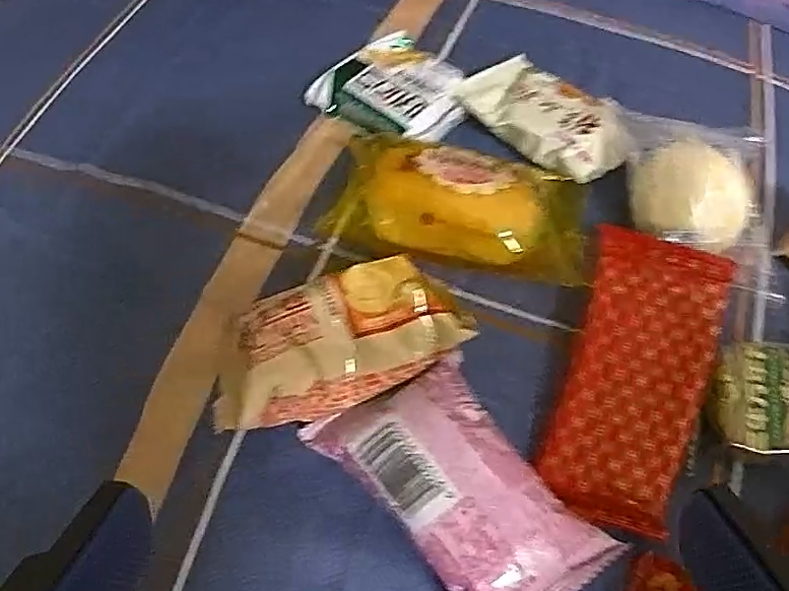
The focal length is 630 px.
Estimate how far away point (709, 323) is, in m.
0.226
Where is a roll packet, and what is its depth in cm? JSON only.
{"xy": [552, 122], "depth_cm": 28.7}
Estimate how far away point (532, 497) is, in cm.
19.4
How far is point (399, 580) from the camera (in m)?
0.212
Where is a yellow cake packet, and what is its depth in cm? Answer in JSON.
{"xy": [434, 200], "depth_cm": 24.9}
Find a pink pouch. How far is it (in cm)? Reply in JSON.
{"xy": [484, 521], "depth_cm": 18.8}
